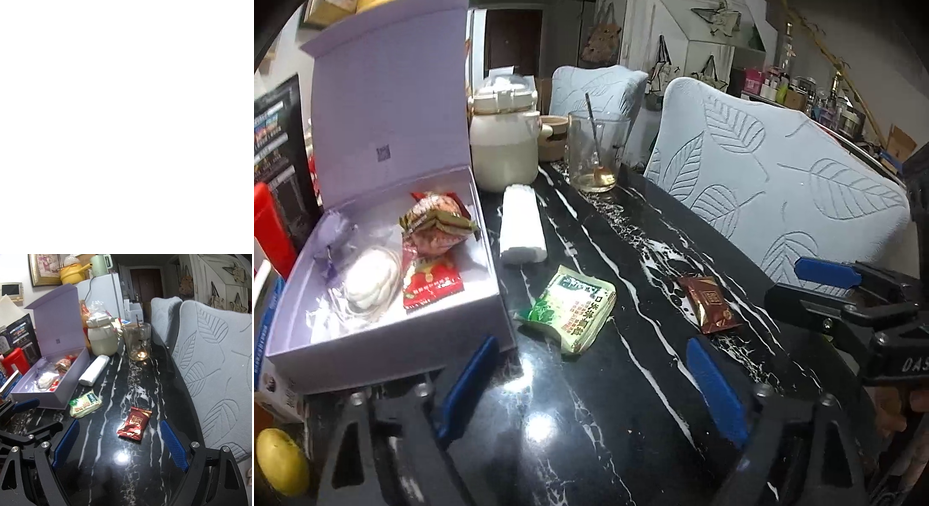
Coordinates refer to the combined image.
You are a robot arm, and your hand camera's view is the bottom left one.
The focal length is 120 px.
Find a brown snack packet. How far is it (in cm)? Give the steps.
Position in the image: (135, 424)
Opposite edges: (125, 420), (145, 427)
Size in the image = √((145 − 125)² + (427 − 420)²) = 21 px
Real size ≈ 3.7 cm
Distance = focal length × real size / size in the image = 120 × 3.7 / 21 = 21.1 cm
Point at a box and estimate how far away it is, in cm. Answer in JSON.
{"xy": [68, 380], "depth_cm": 27.6}
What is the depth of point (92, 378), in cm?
30.6
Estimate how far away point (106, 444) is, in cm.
18.5
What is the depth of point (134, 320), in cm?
71.6
